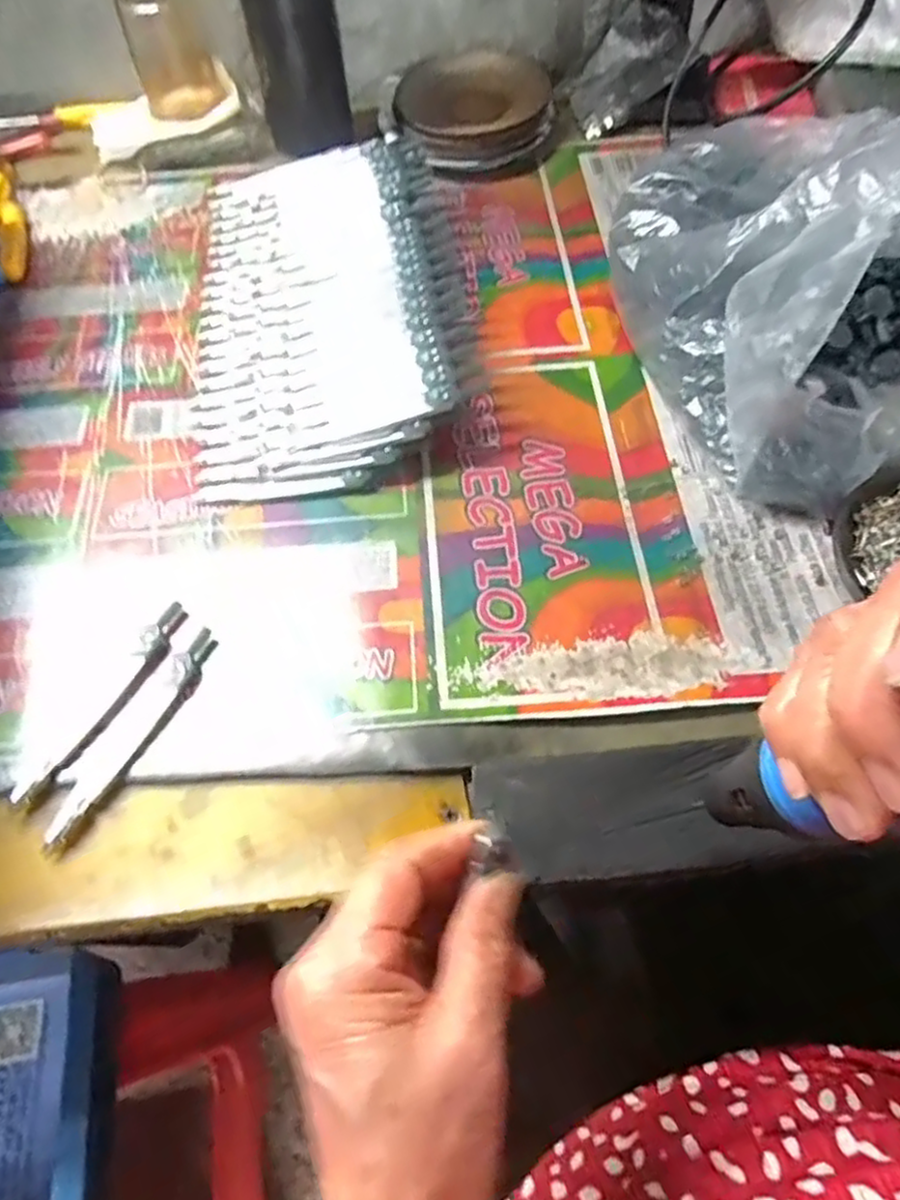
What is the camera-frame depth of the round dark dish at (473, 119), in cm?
55.1
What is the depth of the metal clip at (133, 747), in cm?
31.1
